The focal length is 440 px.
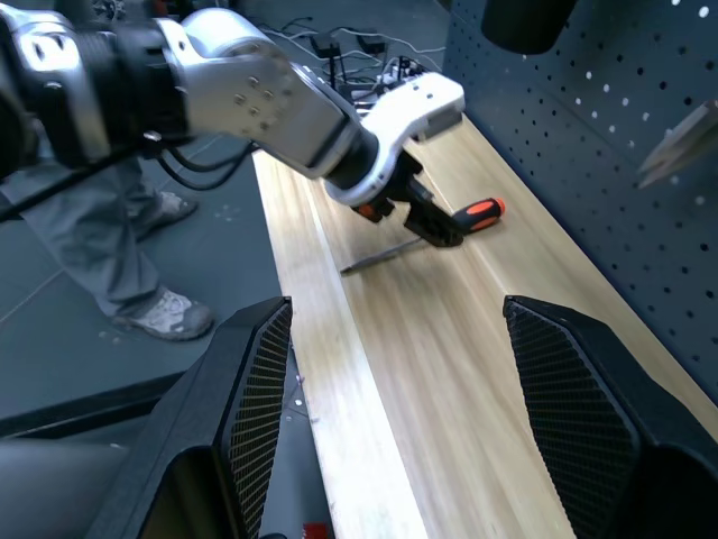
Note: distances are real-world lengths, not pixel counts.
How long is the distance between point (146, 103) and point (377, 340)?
230mm

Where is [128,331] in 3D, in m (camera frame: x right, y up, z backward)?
(-0.566, -0.164, -1.101)

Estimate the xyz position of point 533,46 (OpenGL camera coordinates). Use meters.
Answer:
(0.166, 0.204, -0.410)

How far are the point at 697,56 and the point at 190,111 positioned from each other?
12.72 inches

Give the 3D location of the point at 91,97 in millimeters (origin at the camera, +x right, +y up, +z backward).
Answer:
(-128, 82, -214)

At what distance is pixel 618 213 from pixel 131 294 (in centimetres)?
99.4

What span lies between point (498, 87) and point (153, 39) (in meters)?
0.42

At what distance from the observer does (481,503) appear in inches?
10.79

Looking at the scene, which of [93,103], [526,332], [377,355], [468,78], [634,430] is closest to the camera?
[634,430]

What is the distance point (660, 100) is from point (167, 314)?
1031 millimetres

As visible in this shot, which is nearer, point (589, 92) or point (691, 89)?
point (691, 89)

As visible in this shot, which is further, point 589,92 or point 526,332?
point 589,92

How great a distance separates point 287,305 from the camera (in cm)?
9.8

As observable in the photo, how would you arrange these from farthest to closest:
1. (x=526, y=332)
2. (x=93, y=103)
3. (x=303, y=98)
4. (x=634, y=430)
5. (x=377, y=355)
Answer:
(x=377, y=355), (x=303, y=98), (x=93, y=103), (x=526, y=332), (x=634, y=430)

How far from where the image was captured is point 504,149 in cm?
53.8

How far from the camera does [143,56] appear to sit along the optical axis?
0.722ft

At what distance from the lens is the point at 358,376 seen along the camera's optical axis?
1.098 feet

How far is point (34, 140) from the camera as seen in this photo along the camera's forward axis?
0.716 feet

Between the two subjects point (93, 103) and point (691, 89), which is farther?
point (691, 89)

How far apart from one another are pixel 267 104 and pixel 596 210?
315mm

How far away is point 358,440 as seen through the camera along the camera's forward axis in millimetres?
303

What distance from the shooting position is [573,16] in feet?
1.27

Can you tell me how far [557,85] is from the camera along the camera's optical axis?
42.7cm
